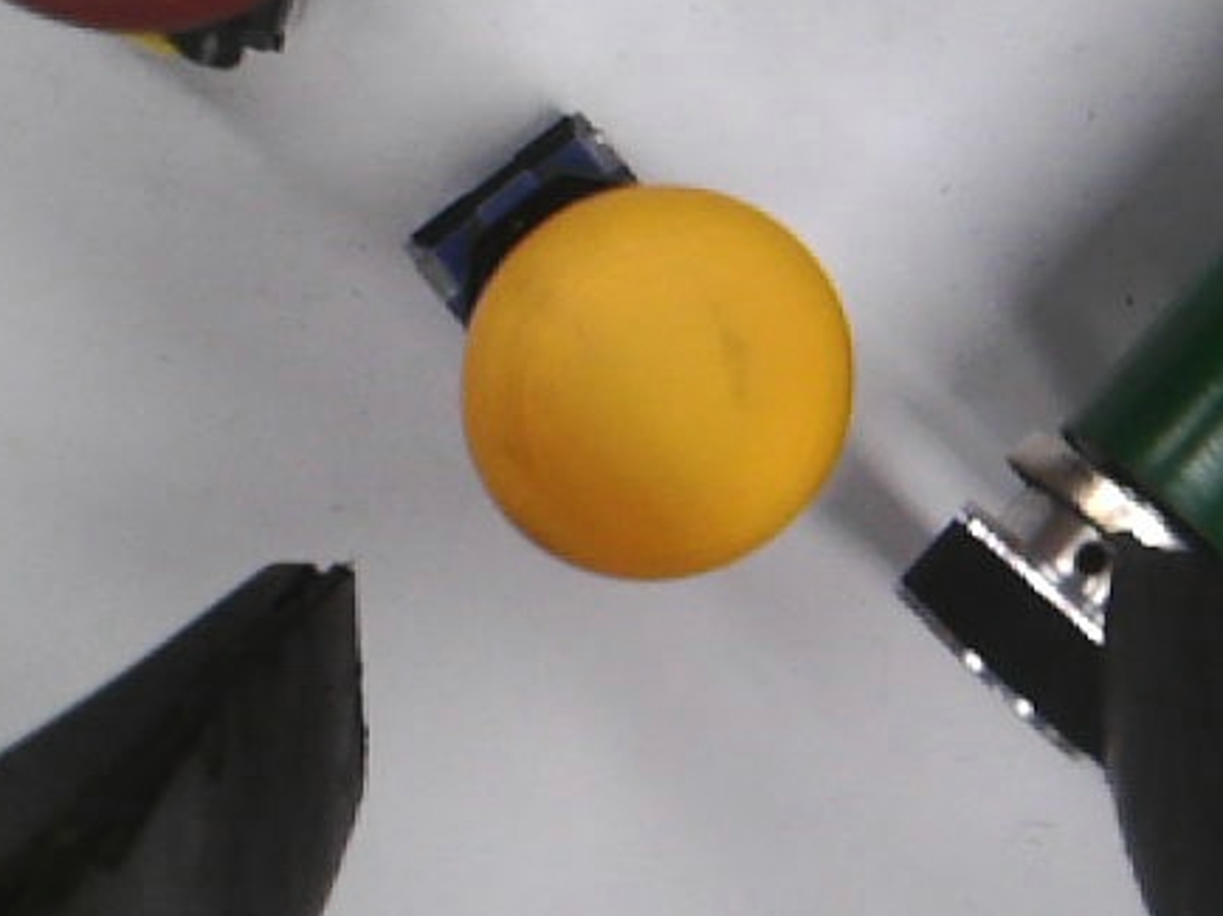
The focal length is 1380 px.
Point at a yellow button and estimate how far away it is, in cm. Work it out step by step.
Location: (657, 336)
Edges: (659, 187), (659, 576)
Size in pixels = 576 - 187 = 389 px
Actual size ≈ 3.7 cm
Distance from the camera = focal length · actual size / size in pixels = 1380 · 3.7 / 389 = 13.1 cm
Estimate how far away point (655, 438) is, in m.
0.13
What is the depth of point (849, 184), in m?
0.21
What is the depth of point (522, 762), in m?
0.21
